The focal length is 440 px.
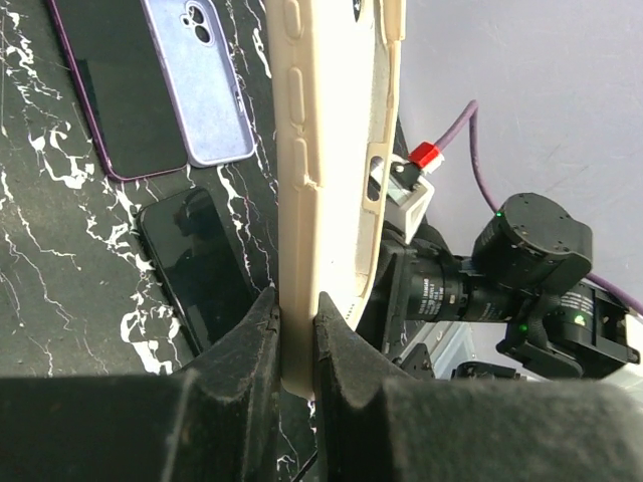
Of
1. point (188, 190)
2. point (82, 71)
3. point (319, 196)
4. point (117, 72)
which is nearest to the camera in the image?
point (319, 196)

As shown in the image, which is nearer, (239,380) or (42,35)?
(239,380)

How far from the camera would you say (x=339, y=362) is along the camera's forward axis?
0.083 m

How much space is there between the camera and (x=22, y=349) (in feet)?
0.804

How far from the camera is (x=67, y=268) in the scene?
0.891ft

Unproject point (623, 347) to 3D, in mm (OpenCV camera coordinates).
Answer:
(233, 83, 340)

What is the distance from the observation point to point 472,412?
0.033 meters

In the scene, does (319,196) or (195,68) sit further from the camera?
(195,68)

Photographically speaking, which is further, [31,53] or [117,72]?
[117,72]

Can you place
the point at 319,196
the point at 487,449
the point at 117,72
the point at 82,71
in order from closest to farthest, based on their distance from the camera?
the point at 487,449, the point at 319,196, the point at 82,71, the point at 117,72

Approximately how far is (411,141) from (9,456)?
0.741 m

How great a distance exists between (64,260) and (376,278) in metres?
0.205

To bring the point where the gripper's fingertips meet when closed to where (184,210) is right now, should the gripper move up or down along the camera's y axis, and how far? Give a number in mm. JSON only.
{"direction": "up", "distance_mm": 44}

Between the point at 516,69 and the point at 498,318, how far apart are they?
1.392ft

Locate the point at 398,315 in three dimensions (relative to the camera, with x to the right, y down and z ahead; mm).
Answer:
(54, 53, 311)

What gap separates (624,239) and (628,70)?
0.226m

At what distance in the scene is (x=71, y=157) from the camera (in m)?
0.284

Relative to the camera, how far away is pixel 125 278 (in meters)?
0.301

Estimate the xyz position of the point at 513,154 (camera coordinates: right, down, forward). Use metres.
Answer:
(0.290, -0.131, 0.666)

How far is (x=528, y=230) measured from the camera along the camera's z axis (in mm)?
304

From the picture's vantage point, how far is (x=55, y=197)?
27.2 centimetres

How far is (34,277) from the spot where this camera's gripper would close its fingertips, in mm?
197

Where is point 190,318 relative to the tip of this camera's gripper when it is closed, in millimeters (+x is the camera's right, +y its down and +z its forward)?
(-94, 42, 186)

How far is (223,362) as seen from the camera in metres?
0.081

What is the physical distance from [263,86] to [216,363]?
1.357ft

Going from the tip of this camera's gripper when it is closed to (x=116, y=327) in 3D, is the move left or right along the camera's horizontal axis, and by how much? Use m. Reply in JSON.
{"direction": "left", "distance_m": 0.133}

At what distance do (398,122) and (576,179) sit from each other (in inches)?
10.66
